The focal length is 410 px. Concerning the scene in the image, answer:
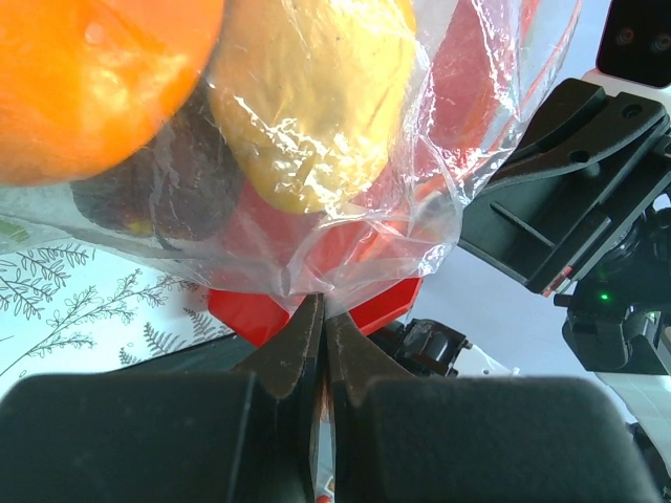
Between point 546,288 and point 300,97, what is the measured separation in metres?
0.17

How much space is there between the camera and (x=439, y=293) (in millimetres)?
833

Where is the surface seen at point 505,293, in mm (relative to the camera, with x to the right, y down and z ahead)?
(336, 73, 771)

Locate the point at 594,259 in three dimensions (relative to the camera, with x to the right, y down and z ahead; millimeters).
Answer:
(137, 2, 208)

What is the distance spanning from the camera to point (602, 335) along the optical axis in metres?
0.28

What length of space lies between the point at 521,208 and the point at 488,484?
0.19 meters

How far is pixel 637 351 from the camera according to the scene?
0.29m

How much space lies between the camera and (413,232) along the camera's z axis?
0.12m

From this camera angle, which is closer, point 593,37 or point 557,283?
point 557,283

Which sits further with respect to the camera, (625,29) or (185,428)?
(625,29)

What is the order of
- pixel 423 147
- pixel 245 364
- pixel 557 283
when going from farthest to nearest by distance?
pixel 557 283 > pixel 423 147 > pixel 245 364

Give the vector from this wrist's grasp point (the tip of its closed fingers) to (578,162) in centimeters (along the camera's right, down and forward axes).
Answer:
(11.5, -6.0, 3.5)

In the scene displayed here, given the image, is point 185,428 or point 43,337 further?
point 43,337

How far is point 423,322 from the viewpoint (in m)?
0.54

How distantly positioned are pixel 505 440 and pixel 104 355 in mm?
250

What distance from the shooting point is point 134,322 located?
0.796 feet

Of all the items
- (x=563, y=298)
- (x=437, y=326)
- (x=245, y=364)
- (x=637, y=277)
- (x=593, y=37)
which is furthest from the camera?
(x=593, y=37)

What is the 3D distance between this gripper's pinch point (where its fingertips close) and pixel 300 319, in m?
0.04

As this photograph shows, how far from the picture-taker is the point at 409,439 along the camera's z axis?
3.0 cm

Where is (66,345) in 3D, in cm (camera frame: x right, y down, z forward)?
(-13.4, 4.6, 20.9)

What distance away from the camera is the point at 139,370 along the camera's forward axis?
262 mm

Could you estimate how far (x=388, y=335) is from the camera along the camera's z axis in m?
0.54

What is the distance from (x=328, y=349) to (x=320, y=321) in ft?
0.06

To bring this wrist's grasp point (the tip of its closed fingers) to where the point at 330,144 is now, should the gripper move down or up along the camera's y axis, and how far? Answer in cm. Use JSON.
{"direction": "up", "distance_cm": 4.6}

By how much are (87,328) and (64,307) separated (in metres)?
0.02

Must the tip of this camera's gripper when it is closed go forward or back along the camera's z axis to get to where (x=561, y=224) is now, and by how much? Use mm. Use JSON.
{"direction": "forward", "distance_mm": 52}

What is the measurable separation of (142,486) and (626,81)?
0.914ft
